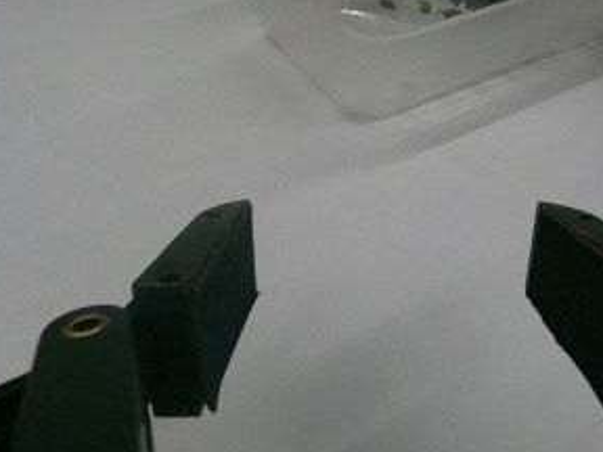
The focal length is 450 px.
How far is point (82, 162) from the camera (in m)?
0.216
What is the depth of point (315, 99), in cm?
25.2
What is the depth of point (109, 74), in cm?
26.6
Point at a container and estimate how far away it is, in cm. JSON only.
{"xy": [493, 7], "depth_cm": 22.7}
